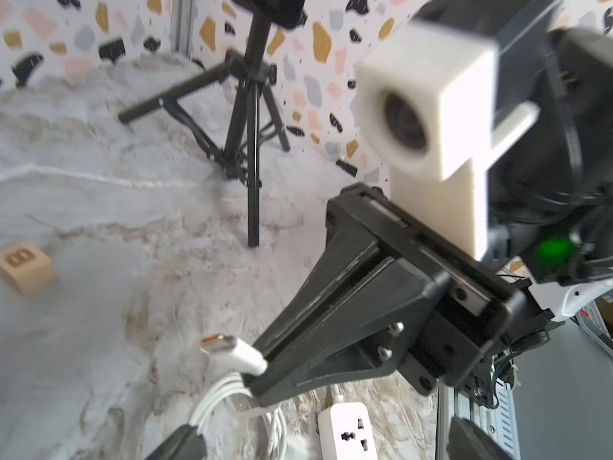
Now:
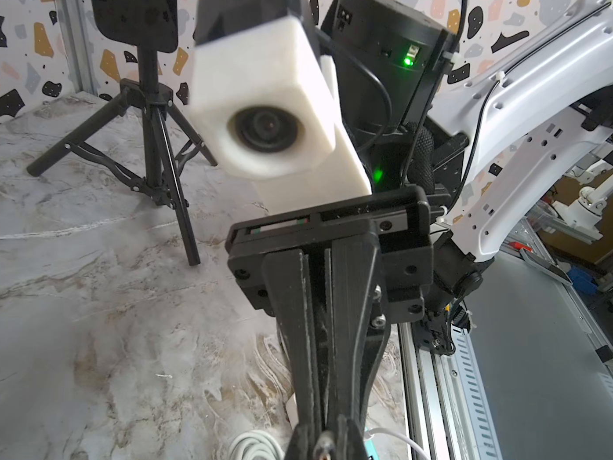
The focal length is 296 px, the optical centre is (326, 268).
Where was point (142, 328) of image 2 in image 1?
[195, 298]
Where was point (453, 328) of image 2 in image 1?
[497, 381]
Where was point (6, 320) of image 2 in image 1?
[74, 257]
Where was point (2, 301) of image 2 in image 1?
[74, 238]
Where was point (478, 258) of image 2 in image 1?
[556, 318]
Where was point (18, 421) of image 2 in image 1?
[68, 361]
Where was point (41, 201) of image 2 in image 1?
[125, 149]
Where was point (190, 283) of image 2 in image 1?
[246, 264]
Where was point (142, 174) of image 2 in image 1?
[220, 144]
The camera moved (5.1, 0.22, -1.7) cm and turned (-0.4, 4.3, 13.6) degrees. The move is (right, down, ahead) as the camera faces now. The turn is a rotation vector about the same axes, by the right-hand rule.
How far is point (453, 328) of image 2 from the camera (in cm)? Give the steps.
In image 1: (497, 381)
Lens distortion: small, but non-square pixels can throw off triangulation
Estimated depth: about 55.0 cm
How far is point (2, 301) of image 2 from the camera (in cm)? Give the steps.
In image 1: (74, 238)
Lens distortion: small
With the camera's turn undone = (74, 238) rotated by (0.4, -4.3, -13.6) degrees = (33, 301)
Shift in x = 33 - 2 = 31 px
Pixels from centre = 33 - 326 = -293 px
Depth = (focal length * move right - pixels from centre * move ahead) / shift = (296 * 5.1 - (-293) * (-1.7)) / 31 = (1509.6 - 498.1) / 31 = 1011.5 / 31 = 32.6 cm
